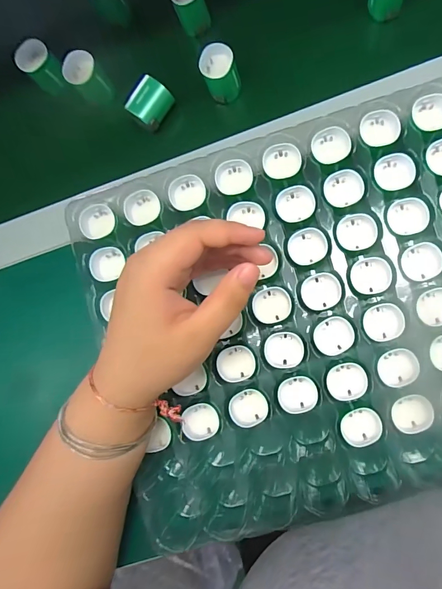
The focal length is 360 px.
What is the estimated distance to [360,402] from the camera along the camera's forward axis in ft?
0.867

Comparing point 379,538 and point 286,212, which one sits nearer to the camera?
point 379,538

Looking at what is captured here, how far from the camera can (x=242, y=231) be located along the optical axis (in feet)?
0.691

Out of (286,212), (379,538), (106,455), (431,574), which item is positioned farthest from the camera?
(286,212)

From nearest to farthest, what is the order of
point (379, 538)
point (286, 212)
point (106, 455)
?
point (379, 538) < point (106, 455) < point (286, 212)

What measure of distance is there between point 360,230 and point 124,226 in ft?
0.623

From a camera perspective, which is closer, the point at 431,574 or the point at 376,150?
the point at 431,574

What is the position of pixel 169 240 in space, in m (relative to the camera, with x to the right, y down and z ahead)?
(-0.025, -0.029, 0.203)

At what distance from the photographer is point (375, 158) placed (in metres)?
0.263

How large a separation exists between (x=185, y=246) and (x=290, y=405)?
15.3 centimetres

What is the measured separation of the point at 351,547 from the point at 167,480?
0.161 meters

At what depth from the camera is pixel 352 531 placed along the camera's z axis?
220mm

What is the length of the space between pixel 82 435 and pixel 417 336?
0.242 metres

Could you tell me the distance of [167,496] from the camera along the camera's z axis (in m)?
0.304

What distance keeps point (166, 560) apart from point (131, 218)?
0.757m

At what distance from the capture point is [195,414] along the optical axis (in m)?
0.291

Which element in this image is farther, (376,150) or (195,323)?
(376,150)

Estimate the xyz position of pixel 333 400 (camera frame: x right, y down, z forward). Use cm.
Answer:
(8.7, 8.1, 25.7)

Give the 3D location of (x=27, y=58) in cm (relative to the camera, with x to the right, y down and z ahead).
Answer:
(-16.8, -21.2, 36.6)

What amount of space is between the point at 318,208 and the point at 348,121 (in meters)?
0.070

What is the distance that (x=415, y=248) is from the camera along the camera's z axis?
0.850ft

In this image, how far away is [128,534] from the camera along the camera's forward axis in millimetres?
318

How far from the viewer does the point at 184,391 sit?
293 mm
